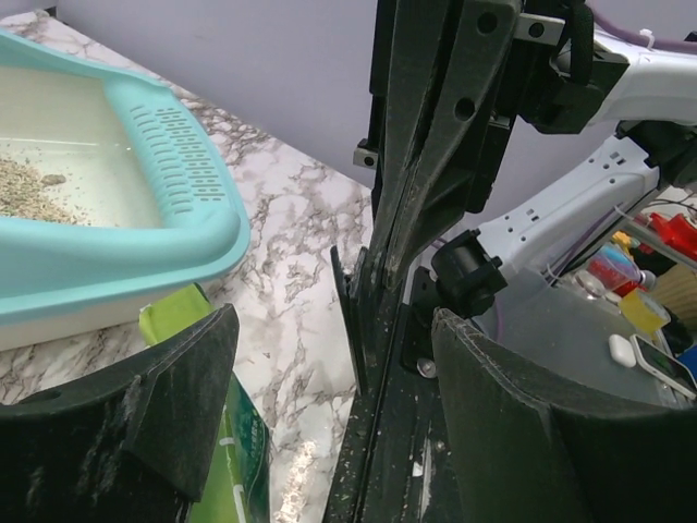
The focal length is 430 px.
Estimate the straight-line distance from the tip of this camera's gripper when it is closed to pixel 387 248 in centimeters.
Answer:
4.3

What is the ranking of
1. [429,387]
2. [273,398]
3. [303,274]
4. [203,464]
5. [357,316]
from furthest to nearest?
[303,274] → [429,387] → [273,398] → [357,316] → [203,464]

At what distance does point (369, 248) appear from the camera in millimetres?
177

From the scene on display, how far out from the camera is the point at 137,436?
0.08 m

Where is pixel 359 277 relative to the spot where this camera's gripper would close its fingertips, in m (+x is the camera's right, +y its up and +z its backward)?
(0.010, 0.015, -0.017)

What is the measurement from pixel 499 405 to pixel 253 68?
30.70 inches

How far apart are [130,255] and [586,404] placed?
348mm

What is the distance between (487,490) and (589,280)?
88.6cm

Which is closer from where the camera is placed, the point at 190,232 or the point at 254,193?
the point at 190,232

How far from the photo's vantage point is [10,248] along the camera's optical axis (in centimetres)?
28.0

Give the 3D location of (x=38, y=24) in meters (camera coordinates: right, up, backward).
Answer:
(-0.507, 0.392, -0.685)

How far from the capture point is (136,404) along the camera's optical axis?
0.08 metres

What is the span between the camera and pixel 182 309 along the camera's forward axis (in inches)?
10.30

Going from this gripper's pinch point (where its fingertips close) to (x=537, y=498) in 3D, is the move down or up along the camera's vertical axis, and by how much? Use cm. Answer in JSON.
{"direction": "down", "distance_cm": 1.9}

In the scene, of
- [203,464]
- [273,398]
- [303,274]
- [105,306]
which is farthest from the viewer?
[303,274]

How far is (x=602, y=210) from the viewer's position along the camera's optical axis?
0.47m

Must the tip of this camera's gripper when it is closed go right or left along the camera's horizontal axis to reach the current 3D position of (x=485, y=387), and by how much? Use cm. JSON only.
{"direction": "right", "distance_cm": 3.6}

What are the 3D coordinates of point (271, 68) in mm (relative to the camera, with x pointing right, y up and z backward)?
(-137, 342, -731)

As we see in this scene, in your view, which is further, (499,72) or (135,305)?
(135,305)

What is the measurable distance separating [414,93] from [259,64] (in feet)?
2.11

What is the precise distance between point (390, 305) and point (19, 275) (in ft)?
1.42

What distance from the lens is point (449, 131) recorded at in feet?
0.58

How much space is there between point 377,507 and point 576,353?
470 mm

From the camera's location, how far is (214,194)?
441mm

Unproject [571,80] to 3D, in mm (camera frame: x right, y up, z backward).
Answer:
(141, 119, -270)

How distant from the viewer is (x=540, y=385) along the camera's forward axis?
3.29 inches

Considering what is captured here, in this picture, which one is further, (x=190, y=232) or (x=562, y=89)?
(x=190, y=232)
